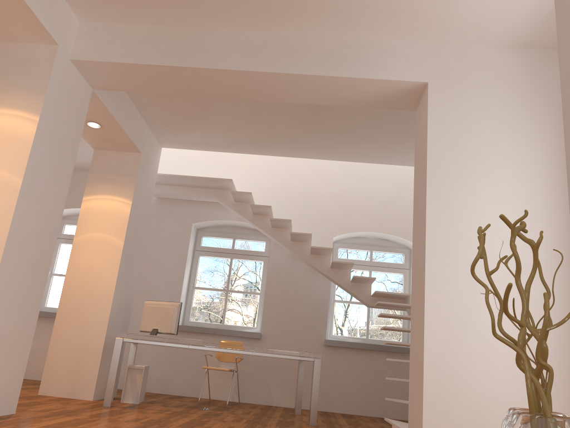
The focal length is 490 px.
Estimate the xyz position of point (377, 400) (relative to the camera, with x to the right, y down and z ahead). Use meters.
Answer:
(1.33, 2.70, 7.14)

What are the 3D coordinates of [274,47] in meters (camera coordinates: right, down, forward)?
(-0.10, -1.47, 4.35)

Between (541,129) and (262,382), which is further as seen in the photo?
(262,382)

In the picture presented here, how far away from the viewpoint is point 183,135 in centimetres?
663

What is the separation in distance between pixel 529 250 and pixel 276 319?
4.49 metres

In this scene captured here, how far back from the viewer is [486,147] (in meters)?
3.99

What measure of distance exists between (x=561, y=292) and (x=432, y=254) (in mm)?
960

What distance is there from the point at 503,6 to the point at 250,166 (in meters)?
5.09

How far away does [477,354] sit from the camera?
3.53 meters

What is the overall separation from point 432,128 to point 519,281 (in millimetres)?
2896

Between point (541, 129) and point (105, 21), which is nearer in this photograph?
point (541, 129)

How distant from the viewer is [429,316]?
3.62 metres

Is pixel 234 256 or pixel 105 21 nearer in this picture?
pixel 105 21

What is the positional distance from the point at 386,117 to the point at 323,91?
4.59 ft

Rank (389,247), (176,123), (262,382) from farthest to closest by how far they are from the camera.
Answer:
(389,247) > (262,382) > (176,123)

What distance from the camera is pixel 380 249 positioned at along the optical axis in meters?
8.13

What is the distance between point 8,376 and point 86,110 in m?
2.46

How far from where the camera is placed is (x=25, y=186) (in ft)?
12.8

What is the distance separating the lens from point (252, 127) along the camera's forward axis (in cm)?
622

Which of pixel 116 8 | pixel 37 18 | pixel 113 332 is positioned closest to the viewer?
pixel 37 18

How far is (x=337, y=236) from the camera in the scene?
25.9 feet

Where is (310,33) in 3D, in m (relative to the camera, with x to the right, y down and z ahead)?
(0.22, -1.59, 4.35)

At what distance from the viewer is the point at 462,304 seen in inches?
143
